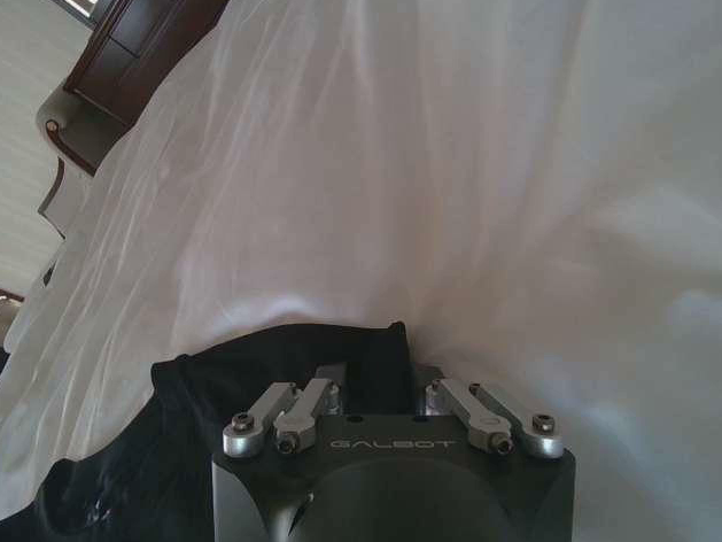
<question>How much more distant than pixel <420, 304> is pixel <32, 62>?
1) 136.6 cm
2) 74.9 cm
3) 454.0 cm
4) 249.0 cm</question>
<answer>4</answer>
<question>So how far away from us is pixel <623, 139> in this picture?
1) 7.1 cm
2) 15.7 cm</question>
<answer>2</answer>
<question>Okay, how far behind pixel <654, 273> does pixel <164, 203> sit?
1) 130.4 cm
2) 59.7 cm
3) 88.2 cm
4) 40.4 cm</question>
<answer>4</answer>
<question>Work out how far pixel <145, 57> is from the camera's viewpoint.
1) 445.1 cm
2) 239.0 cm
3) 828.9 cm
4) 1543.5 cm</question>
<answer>2</answer>
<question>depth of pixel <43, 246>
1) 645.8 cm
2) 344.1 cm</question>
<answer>2</answer>
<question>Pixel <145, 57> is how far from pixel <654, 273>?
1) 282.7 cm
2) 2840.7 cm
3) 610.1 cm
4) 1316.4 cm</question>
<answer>1</answer>
